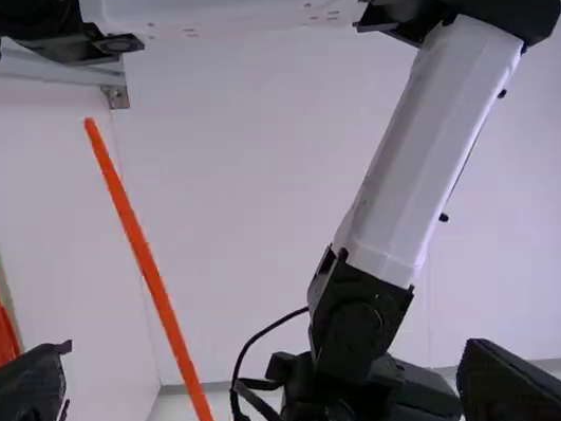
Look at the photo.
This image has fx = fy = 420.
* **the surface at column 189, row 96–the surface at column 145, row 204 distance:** 9.1 inches
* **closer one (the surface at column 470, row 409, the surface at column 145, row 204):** the surface at column 470, row 409
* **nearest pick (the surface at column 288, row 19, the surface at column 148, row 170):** the surface at column 288, row 19
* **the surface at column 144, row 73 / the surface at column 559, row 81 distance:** 30.6 inches
